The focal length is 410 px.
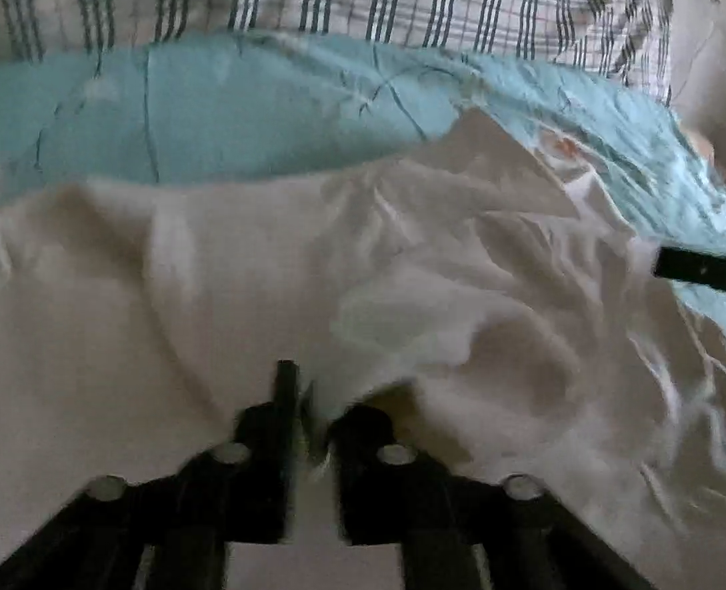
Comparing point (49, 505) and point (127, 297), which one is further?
point (127, 297)

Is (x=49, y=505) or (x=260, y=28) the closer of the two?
(x=49, y=505)

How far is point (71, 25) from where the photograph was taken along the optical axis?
25.4cm

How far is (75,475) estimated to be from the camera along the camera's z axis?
0.368 feet

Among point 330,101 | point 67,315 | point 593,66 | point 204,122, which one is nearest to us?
point 67,315

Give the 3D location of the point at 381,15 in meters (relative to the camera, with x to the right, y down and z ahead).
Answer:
(0.029, -0.301, 0.373)

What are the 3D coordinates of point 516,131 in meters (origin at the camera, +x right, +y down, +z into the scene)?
(0.155, -0.157, 0.362)

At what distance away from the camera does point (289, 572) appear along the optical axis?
0.11 meters

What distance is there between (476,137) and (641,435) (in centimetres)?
19.6

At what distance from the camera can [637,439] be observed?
0.549ft

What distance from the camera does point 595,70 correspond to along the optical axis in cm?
53.9

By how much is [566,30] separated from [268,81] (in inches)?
19.22

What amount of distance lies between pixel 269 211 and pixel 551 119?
354 mm

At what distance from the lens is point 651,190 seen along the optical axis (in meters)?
0.36

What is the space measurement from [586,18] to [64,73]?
70.7cm

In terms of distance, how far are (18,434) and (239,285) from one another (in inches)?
4.48

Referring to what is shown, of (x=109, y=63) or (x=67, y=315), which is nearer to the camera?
(x=67, y=315)

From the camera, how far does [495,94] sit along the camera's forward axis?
381mm

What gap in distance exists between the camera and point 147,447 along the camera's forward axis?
128 mm

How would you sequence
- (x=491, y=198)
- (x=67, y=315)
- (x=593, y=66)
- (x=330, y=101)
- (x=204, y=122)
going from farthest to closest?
(x=593, y=66) → (x=330, y=101) → (x=204, y=122) → (x=491, y=198) → (x=67, y=315)

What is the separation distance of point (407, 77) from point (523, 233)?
0.25 metres

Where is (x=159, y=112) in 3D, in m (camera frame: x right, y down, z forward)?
(-0.147, -0.133, 0.252)

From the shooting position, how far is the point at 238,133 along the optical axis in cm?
26.0
